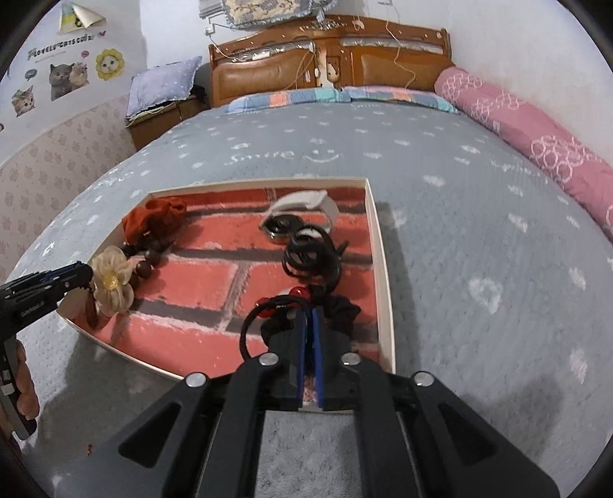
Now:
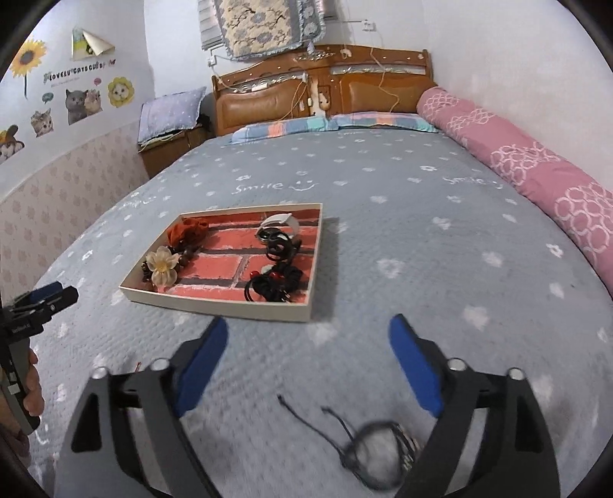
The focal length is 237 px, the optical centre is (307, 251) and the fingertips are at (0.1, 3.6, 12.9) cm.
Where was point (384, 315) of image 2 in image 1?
[497, 388]
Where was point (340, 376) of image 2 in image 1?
out of view
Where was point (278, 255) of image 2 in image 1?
[308, 270]
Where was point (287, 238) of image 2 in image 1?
[321, 235]
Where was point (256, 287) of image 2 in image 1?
[270, 338]
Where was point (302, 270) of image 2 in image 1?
[355, 300]
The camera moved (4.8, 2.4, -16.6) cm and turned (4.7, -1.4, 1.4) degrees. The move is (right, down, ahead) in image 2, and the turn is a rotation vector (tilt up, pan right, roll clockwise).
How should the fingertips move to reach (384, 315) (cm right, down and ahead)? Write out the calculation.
Same point in image 1: (497, 388)
Lens distortion: too large to triangulate
Estimated depth ≈ 26.2 cm
Right of the camera ≈ 9.0 cm
Down from the camera ≈ 7.6 cm
Offset = (right, down, depth) - fingertips = (9.0, 7.6, 26.2) - (0.1, 3.6, 12.9) = (8.9, 4.0, 13.3) cm
Between the fingers? no
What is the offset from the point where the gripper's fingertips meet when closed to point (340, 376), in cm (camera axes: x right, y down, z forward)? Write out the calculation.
Same point in image 1: out of view, so can't triangulate
Estimated depth ≈ 21.3 cm
Right of the camera ≈ 3.3 cm
Down from the camera ≈ 12.6 cm
Offset = (right, down, depth) - fingertips = (3.3, 12.6, 21.3) - (0.1, 3.6, 12.9) = (3.2, 9.0, 8.4) cm
Between the fingers? no
